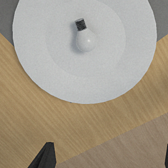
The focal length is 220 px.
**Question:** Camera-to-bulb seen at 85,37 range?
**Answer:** 36.6cm

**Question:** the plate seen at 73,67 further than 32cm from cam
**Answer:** yep

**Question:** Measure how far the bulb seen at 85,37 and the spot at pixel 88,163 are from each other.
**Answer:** 131.3cm

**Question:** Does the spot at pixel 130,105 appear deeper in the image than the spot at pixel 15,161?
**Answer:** nope

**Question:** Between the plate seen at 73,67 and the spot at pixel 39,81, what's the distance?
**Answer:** 7.0cm

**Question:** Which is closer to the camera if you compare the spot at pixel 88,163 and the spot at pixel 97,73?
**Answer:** the spot at pixel 97,73

